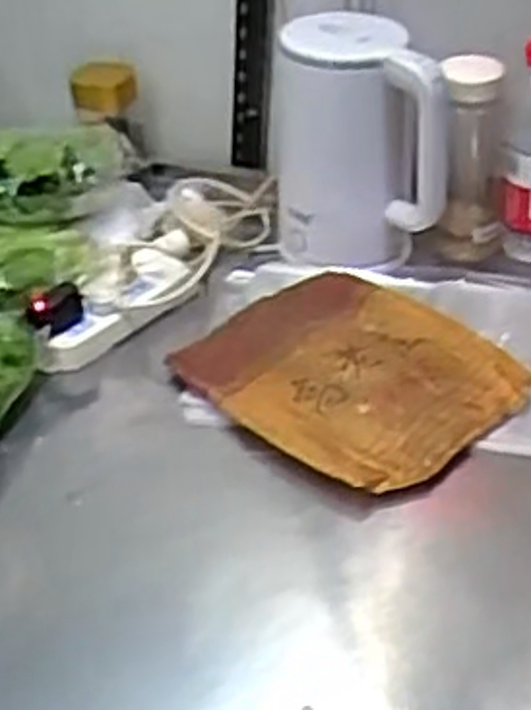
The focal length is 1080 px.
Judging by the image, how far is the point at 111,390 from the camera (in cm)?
105.8

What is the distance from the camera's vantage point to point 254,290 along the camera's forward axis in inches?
44.59

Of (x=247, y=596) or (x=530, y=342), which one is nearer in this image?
(x=247, y=596)

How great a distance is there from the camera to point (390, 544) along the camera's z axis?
833 mm

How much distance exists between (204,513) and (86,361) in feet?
0.78

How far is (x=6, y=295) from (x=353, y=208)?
350 mm

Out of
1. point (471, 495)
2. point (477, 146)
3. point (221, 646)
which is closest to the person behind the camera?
point (221, 646)

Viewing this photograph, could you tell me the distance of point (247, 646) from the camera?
763 mm

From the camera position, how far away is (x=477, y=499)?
873 millimetres

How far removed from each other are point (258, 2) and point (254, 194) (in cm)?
20.0

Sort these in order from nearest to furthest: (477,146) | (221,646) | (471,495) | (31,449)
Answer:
1. (221,646)
2. (471,495)
3. (31,449)
4. (477,146)

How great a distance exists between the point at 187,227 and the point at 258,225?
0.08 meters

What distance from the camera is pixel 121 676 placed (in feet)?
2.49

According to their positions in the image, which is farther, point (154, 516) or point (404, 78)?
point (404, 78)

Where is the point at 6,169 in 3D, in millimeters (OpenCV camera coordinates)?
(-247, -176, 1123)

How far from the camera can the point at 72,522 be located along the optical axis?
0.91m

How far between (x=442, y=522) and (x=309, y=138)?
0.42 meters

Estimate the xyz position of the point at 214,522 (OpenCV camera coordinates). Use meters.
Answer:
(-0.041, 0.135, 0.870)

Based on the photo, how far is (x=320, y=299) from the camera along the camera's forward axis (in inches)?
42.96

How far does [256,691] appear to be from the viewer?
73.3 cm

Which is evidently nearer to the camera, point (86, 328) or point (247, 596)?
point (247, 596)

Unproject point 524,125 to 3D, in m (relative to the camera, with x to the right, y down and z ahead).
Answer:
(0.259, -0.228, 1.086)

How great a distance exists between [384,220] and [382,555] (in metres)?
0.43
